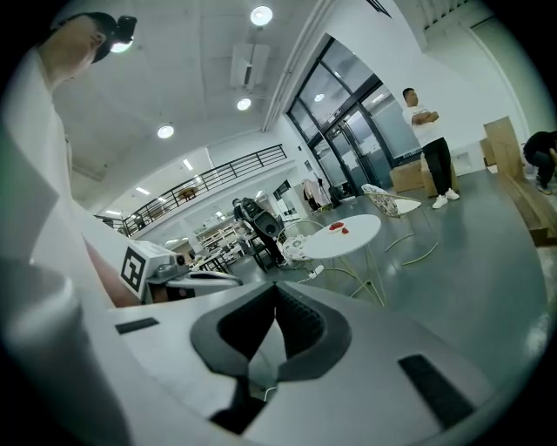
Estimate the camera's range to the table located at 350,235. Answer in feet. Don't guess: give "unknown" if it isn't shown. The camera is 2.1 feet from the table located at 350,235.
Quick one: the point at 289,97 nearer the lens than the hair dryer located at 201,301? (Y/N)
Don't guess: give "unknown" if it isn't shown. unknown
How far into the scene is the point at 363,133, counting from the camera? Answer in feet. That's 9.7 feet.
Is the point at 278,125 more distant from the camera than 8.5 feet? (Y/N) Y
